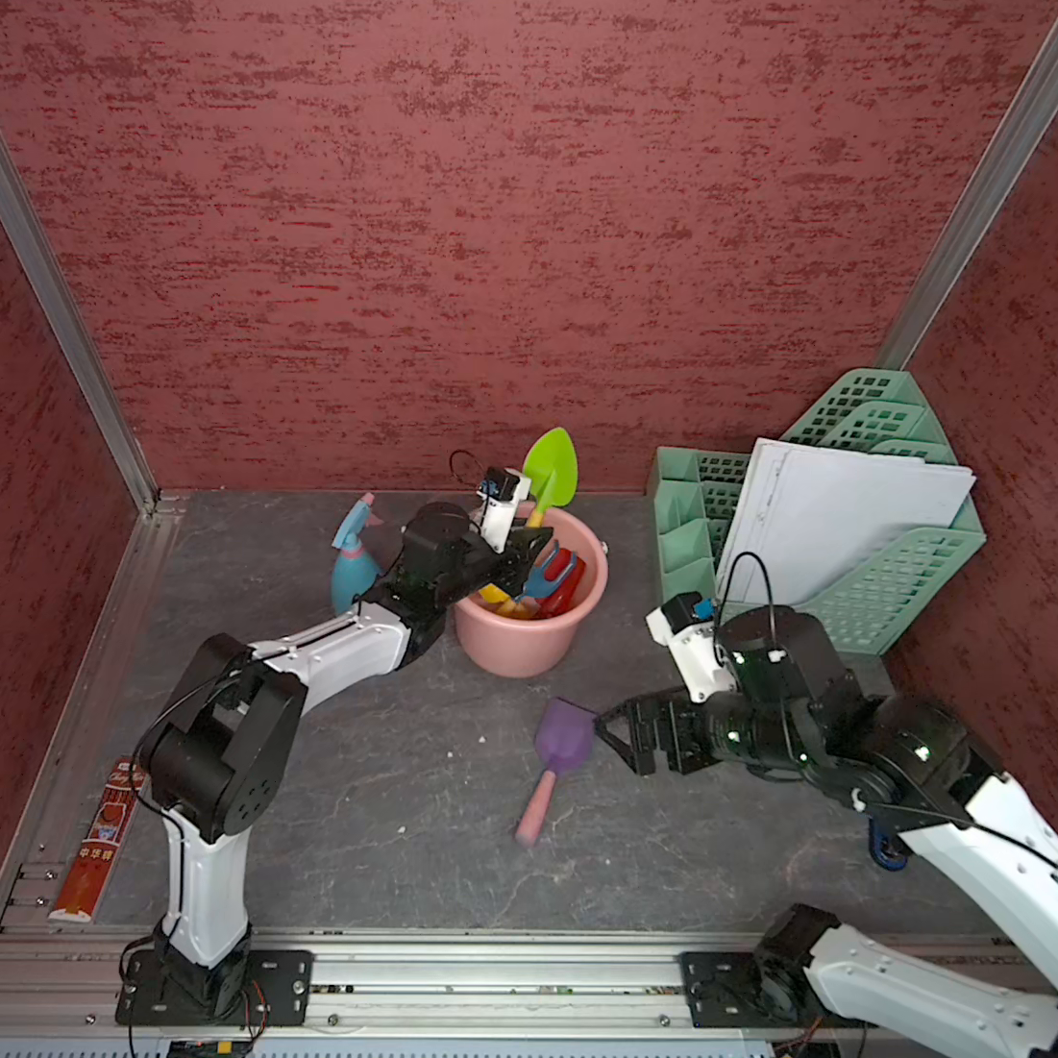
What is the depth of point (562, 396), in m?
1.105
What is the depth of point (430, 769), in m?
0.920
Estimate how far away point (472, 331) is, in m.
1.012
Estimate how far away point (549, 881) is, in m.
0.831
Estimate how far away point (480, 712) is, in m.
0.975
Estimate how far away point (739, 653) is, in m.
0.505
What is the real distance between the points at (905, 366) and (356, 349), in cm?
81.4
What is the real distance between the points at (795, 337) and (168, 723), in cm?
98.7
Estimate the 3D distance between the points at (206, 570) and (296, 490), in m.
0.216
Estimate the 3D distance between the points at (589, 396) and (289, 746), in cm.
77.7
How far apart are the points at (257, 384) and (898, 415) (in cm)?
94.8
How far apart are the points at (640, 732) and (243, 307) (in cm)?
78.7
